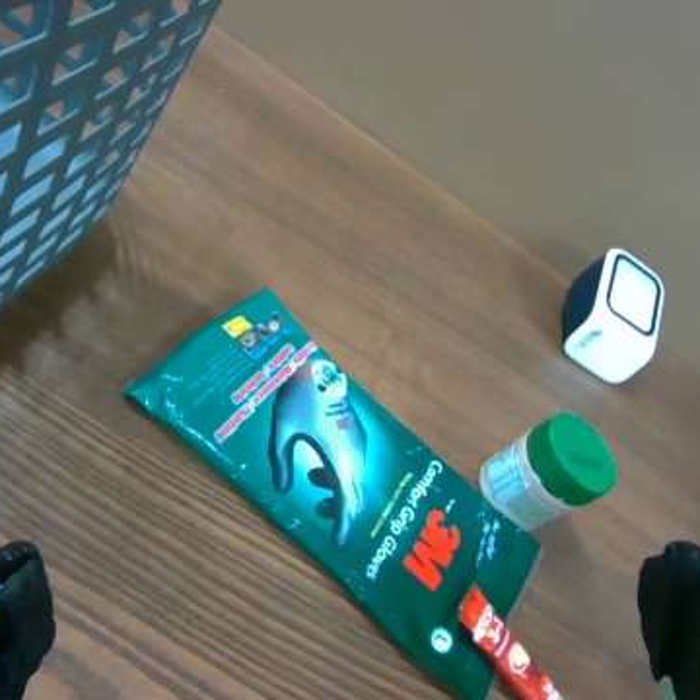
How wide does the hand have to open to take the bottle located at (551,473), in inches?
2.4 in

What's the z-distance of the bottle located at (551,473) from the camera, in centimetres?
44.4 cm

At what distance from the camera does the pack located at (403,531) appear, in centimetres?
42.1 cm

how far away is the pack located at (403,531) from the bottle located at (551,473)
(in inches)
4.5 in

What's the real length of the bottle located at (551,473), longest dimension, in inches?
3.7 in

